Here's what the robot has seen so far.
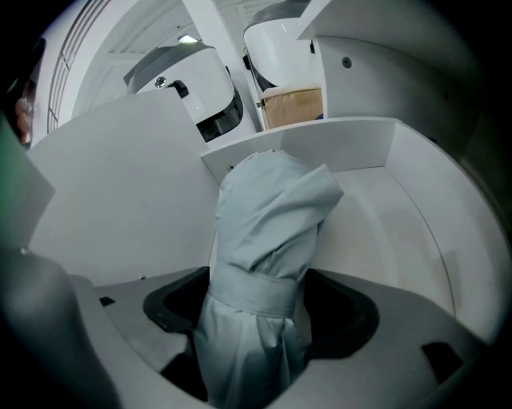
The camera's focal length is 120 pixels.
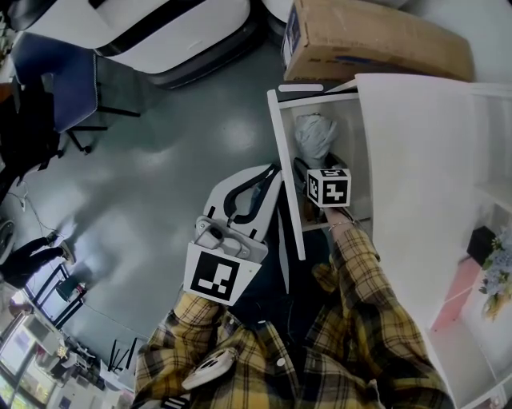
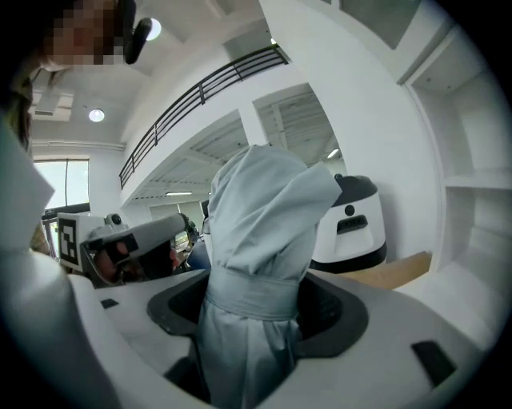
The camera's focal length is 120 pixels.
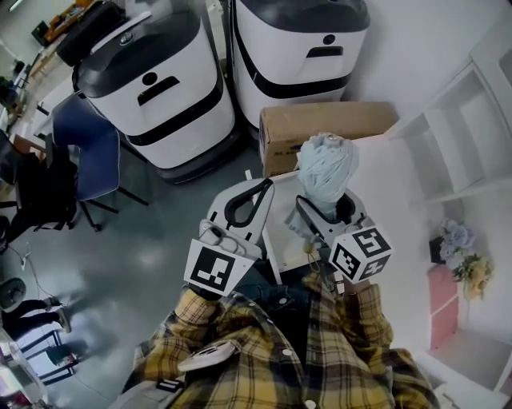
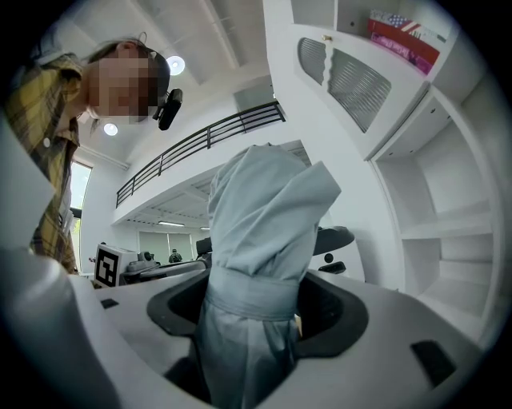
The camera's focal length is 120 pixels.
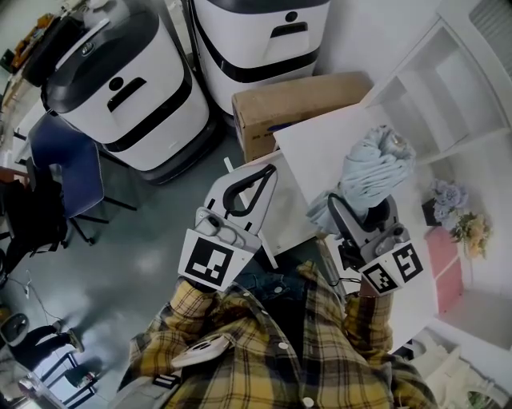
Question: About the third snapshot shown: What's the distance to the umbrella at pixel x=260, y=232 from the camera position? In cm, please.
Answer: About 7.4 centimetres from the camera.

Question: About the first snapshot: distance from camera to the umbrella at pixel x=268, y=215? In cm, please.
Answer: 6.1 centimetres, roughly.

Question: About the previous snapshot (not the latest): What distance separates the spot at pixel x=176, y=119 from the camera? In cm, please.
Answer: It's 293.6 centimetres away.

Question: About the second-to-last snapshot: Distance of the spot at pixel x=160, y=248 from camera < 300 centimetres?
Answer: No

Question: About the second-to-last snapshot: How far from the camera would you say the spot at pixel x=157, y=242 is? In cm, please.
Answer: I'd say 457.9 centimetres.

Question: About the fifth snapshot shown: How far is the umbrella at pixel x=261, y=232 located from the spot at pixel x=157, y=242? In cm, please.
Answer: Looks like 660.1 centimetres.

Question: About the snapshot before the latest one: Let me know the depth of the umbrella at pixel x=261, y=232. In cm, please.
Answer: About 7.4 centimetres from the camera.

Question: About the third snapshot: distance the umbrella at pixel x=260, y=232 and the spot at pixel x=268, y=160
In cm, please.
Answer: It's about 5.8 centimetres.

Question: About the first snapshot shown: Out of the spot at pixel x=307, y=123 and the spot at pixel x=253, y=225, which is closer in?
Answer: The spot at pixel x=253, y=225 is nearer.

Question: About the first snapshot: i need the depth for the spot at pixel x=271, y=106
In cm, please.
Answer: Estimated at 19.3 centimetres.

